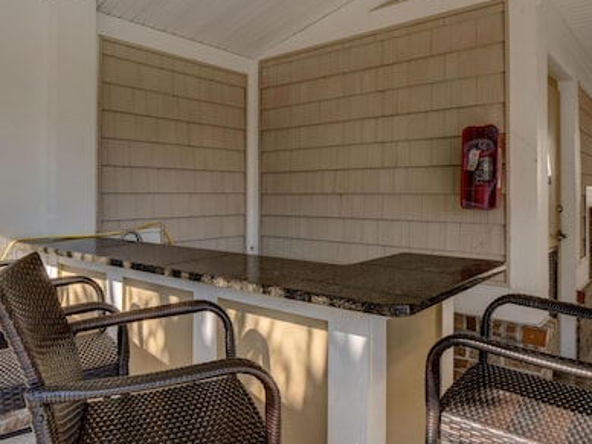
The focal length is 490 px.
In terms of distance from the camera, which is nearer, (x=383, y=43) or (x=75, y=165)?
(x=75, y=165)

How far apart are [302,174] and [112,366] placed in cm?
301

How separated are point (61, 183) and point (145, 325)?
1.48 metres

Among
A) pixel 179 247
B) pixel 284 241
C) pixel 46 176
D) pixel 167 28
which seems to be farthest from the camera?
pixel 284 241

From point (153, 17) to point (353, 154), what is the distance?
1943 millimetres

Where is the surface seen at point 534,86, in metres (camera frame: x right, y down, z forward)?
(1.56, -0.89, 3.15)

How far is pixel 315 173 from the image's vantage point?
442 cm

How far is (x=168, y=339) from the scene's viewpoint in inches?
83.5

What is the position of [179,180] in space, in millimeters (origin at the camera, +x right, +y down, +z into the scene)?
(-990, -355, 4122)

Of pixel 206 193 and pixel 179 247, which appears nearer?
pixel 179 247

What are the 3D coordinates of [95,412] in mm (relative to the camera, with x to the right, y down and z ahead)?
(-540, 510, 1342)

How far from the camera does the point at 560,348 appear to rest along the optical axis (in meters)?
3.85

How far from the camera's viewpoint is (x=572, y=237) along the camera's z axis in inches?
161

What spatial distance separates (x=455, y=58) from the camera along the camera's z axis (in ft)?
11.6

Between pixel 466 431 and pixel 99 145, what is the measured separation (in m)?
3.11

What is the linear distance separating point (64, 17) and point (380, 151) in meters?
2.51

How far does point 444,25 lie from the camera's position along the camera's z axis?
3580 millimetres

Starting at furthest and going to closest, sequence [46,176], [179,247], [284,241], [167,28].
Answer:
[284,241] → [167,28] → [46,176] → [179,247]

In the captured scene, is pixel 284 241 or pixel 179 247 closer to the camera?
pixel 179 247

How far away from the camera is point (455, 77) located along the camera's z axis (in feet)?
11.6

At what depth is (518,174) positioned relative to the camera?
10.7 feet

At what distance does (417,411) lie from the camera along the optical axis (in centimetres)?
171

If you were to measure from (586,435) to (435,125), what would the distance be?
2.74 m
